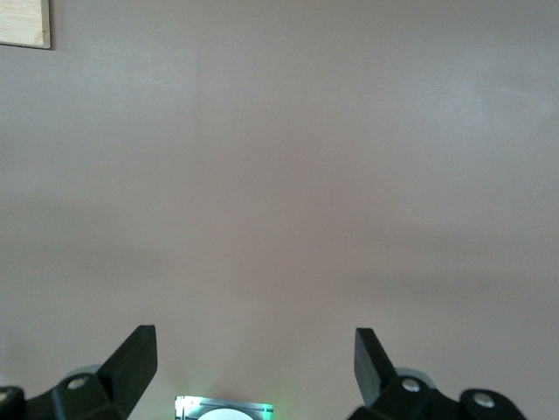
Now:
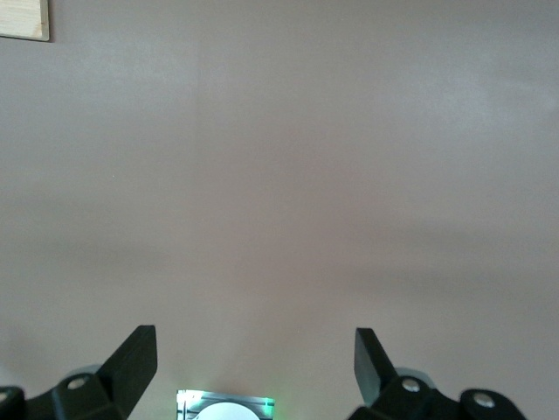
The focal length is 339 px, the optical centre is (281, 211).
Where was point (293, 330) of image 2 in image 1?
[291, 335]
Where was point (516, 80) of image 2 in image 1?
[511, 87]
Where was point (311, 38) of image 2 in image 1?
[309, 45]
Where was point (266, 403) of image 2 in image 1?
[265, 409]
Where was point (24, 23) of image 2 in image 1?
[25, 31]
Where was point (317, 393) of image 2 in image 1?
[316, 398]
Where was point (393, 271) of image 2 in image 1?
[391, 276]
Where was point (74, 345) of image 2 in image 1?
[73, 350]
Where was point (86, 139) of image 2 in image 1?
[85, 145]
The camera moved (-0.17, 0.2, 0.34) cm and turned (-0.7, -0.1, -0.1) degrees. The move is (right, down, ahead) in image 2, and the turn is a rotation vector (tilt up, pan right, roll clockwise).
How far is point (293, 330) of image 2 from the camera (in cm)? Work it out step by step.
In image 1: (291, 335)
Lens distortion: small
Without the rotation = (291, 335) rotated by (0.7, 0.1, 0.1) degrees = (291, 330)
Shift in x = 291 - 293 = -2 px, too small to triangulate
Estimated depth ~ 64.1 cm
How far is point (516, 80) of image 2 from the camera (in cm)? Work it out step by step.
In image 1: (511, 87)
Lens distortion: small
Without the rotation = (511, 87) rotated by (0.7, 0.1, 0.1) degrees = (513, 83)
Shift in x = 513 - 516 = -3 px, too small to triangulate
Estimated depth ~ 52.8 cm
